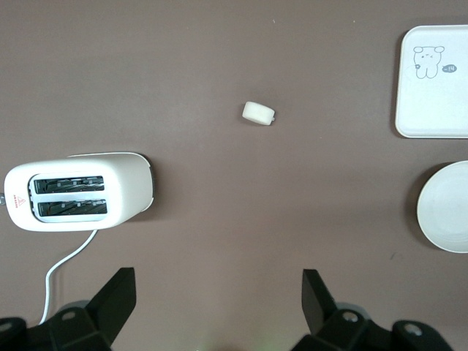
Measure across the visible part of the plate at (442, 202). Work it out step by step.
Real size ~ 17.3 cm
Edges: (442, 169), (442, 248)
Size in pixels = 248 - 169 = 79 px
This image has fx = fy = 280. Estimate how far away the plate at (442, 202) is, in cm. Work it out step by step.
Depth = focal length * real size / size in pixels = 280 * 17.3 / 79 = 61.3 cm
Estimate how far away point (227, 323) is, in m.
0.680
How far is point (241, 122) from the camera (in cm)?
61.5
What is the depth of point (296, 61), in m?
0.592
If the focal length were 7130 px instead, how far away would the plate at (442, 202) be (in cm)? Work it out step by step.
Depth = focal length * real size / size in pixels = 7130 * 17.3 / 79 = 1561.4 cm
